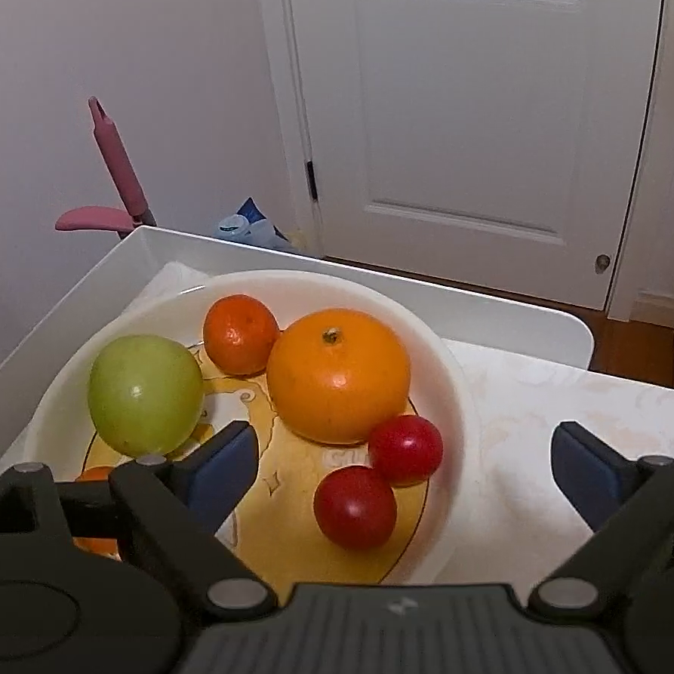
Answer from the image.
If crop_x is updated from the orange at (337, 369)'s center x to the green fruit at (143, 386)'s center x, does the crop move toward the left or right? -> Left.
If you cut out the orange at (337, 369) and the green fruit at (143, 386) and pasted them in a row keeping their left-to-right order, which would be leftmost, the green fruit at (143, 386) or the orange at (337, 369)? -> The green fruit.
